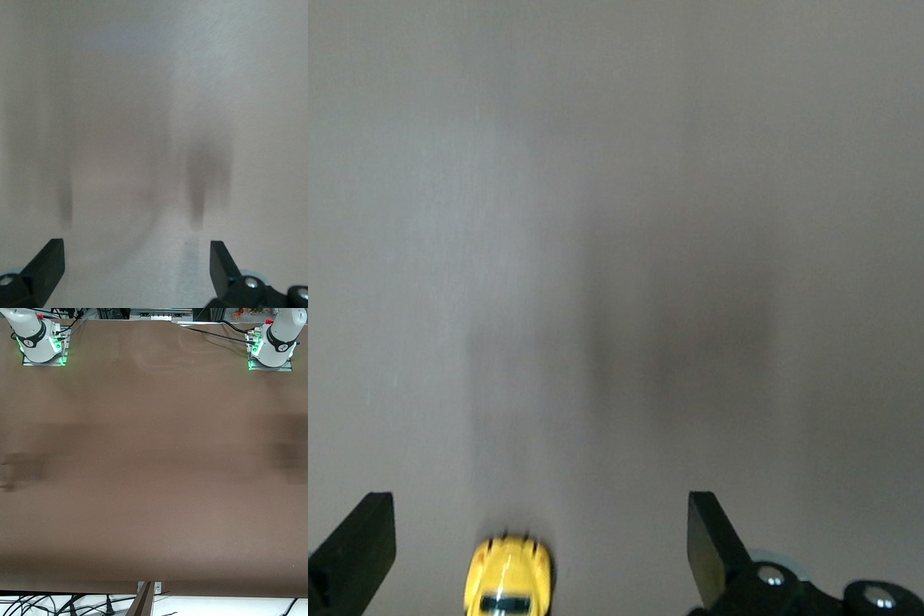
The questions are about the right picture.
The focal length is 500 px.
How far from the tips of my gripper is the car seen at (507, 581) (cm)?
Around 11.2 centimetres, I'd say.
